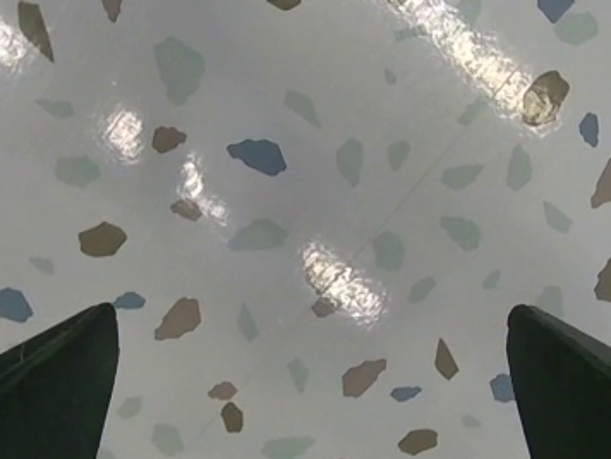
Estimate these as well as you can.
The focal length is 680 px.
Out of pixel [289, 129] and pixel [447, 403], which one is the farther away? Of pixel [289, 129] and pixel [447, 403], the camera is farther from pixel [447, 403].
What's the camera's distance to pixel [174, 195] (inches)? The camera depth at pixel [174, 195] is 8.9 in.
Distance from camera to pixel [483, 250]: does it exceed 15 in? Nope
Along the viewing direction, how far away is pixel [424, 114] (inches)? Looking through the camera, pixel [424, 114] is about 8.8 in away.
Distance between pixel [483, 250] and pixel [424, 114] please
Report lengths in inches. The real-world distance between pixel [483, 250] and pixel [424, 114] is approximately 2.2 in.
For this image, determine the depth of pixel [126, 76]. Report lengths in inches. Relative to the camera, pixel [126, 76] sits at a depth of 8.4 in.
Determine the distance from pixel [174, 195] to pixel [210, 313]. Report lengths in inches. The direct distance between pixel [174, 195] and pixel [210, 313] works out to 1.8 in.
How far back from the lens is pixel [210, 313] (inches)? Relative to the camera, pixel [210, 313] sits at a depth of 9.5 in.
